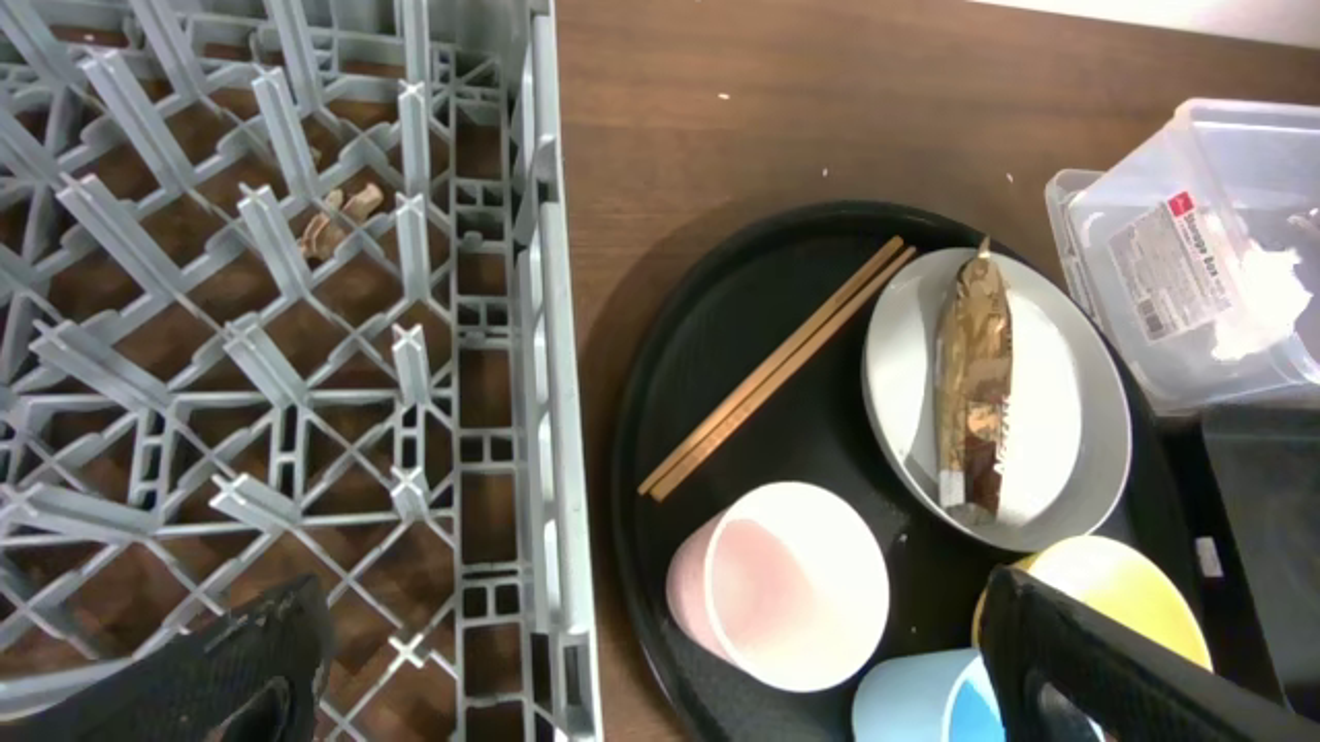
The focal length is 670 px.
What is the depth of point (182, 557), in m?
0.263
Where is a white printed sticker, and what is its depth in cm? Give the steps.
Pixel: (1166, 258)
Edge pixels: (1148, 213), (1196, 327)
Apparent size = √((1196 - 1148)² + (327 - 213)²) = 124 px
True size ≈ 7.9 cm
Depth = focal length × true size / apparent size = 670 × 7.9 / 124 = 42.7 cm
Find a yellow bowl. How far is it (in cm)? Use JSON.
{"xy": [1094, 567], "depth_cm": 35.5}
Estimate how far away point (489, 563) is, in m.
0.296
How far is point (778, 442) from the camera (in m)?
0.369
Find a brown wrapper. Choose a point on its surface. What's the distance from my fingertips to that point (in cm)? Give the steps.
Where the fingertips would meet: at (656, 611), depth ≈ 9.5 cm
Brown wrapper: at (974, 367), depth ≈ 38.3 cm
Forward = object depth - fingertip depth = 38.3 - 9.5 = 28.8 cm
Right of the fingertips ≈ 17.9 cm
Down from the fingertips ≈ -3.8 cm
Total distance = √(forward² + right² + down²) = √(28.8² + 17.9² + (-3.8)²) = 34.1 cm
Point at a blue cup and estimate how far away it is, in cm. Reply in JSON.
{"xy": [922, 701], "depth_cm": 27.7}
